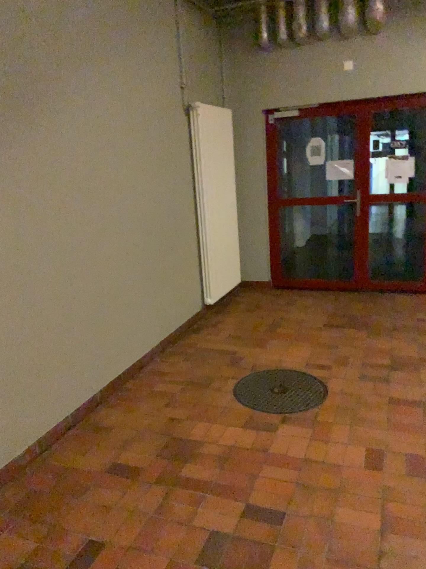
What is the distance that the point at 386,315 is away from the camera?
4.61 m

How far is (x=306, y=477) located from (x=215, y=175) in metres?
3.30

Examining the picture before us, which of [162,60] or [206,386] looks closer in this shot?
[206,386]

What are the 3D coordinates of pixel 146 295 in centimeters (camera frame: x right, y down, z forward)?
(-55, 15, 397)

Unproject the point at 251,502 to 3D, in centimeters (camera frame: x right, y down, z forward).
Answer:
(18, 107, 225)

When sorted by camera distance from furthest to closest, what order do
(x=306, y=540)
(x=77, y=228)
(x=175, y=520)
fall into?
(x=77, y=228) > (x=175, y=520) > (x=306, y=540)

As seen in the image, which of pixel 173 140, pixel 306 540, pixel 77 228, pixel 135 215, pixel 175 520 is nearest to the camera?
pixel 306 540

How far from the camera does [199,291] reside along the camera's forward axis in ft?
16.0

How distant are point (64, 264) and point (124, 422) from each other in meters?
1.07

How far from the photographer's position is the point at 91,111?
317cm

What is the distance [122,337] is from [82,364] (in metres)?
0.52

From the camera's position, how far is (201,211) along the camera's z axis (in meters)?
4.74

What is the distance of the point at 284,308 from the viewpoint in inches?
195

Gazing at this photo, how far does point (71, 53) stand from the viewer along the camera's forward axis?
2.95 meters

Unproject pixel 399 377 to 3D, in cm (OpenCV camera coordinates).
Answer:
(134, 71, 338)

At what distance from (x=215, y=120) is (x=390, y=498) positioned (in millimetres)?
3895

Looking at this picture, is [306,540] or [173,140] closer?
[306,540]

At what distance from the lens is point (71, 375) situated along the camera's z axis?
306 centimetres

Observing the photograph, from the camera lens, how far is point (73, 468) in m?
2.59

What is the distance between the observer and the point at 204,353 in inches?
159

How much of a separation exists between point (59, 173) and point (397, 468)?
8.29ft

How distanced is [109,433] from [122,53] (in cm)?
267

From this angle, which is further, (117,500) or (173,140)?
(173,140)
